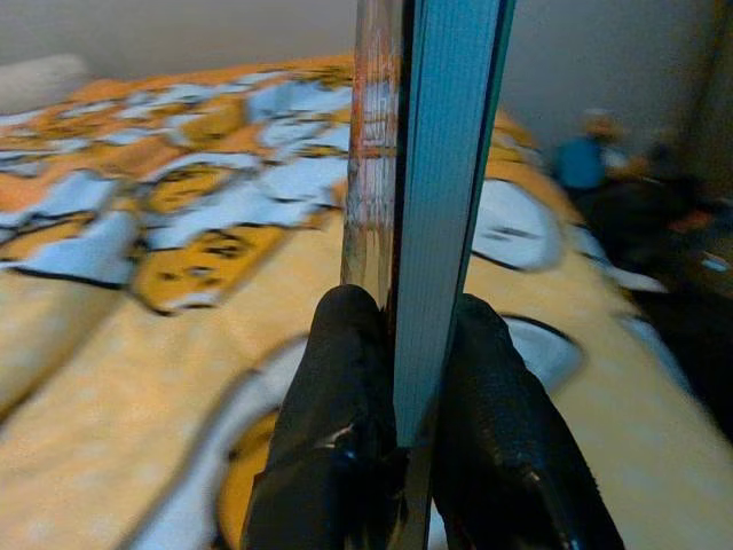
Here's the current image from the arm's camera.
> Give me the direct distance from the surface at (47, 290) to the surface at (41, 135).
24.9 inches
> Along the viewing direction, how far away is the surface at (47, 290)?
12.8 inches
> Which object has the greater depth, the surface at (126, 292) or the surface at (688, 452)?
The surface at (126, 292)
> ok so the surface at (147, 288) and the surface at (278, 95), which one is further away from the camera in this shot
The surface at (278, 95)
